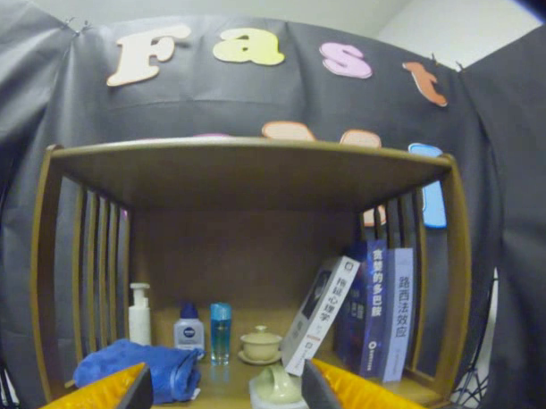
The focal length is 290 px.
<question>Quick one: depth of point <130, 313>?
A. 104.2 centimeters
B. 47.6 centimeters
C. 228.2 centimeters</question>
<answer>B</answer>
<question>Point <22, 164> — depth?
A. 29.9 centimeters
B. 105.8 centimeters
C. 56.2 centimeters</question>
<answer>C</answer>
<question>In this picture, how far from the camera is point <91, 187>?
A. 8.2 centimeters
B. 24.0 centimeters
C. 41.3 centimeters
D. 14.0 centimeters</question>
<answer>C</answer>
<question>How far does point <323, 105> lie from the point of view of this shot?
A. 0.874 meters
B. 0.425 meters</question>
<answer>A</answer>
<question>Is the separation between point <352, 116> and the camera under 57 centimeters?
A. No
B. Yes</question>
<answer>A</answer>
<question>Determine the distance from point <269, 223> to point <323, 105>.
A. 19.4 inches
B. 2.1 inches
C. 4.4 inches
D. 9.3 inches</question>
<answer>A</answer>
